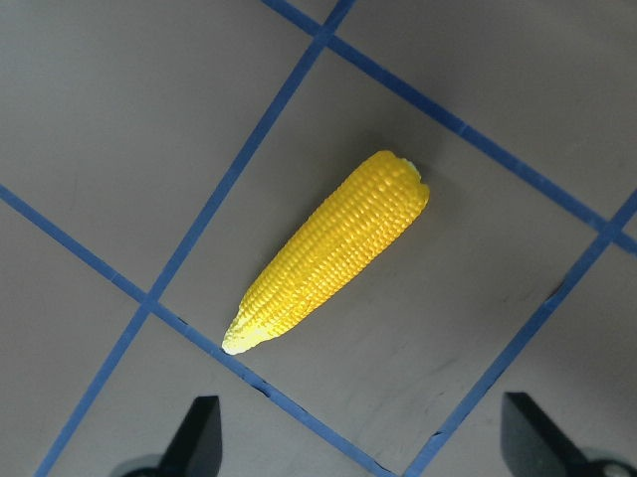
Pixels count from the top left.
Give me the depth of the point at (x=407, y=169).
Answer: It's about 11.3 in away.
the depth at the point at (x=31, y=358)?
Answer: It's about 15.0 in away.
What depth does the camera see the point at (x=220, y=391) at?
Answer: 14.2 in or so.
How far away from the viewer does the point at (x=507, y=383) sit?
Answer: About 13.0 in.
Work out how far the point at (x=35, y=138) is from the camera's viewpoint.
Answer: It's about 14.2 in away.
